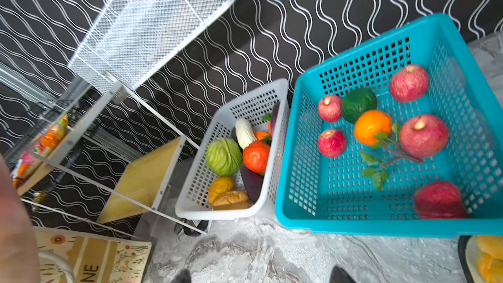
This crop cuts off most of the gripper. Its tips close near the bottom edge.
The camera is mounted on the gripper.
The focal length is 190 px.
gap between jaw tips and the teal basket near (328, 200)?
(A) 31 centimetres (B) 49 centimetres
(A) 31 centimetres
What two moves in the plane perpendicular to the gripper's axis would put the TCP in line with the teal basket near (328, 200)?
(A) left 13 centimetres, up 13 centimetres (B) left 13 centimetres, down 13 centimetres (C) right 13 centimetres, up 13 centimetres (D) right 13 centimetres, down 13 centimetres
(D) right 13 centimetres, down 13 centimetres
